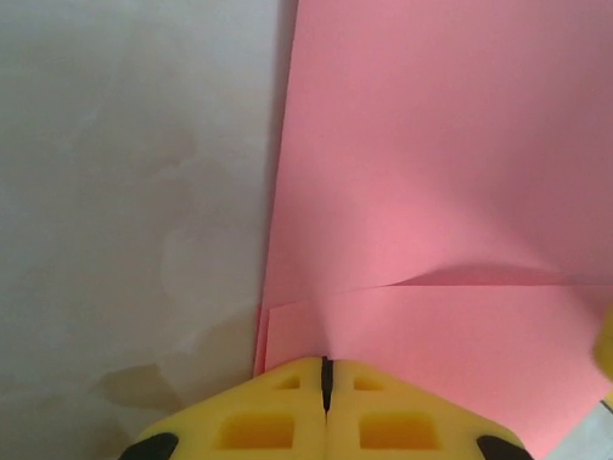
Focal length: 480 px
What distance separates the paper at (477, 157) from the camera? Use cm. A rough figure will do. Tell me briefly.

The paper at (477, 157) lies at roughly 10 cm from the camera.

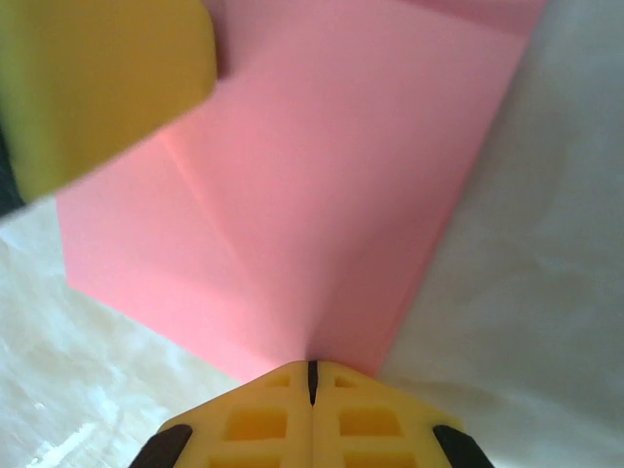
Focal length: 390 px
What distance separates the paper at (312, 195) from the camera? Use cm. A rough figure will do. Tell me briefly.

The paper at (312, 195) lies at roughly 8 cm from the camera.

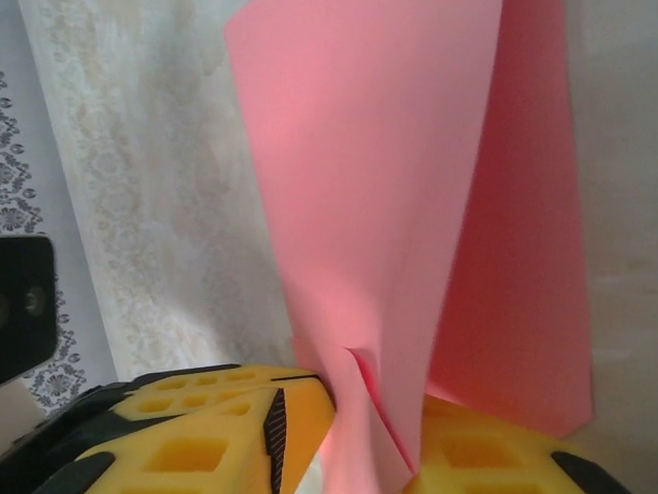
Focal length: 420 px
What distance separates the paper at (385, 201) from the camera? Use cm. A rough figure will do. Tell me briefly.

The paper at (385, 201) lies at roughly 10 cm from the camera.

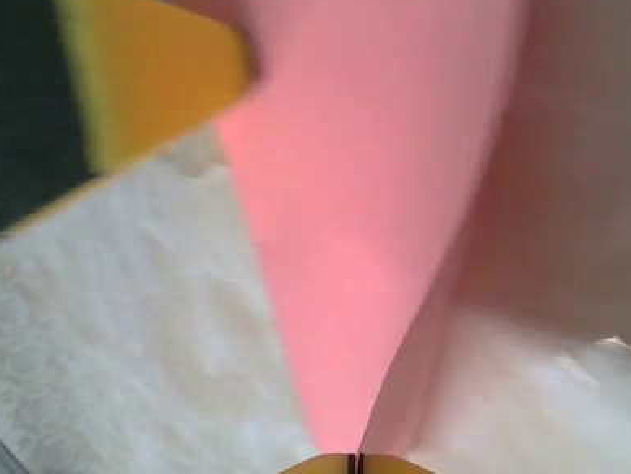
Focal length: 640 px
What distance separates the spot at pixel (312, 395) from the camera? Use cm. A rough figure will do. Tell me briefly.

The spot at pixel (312, 395) lies at roughly 16 cm from the camera.

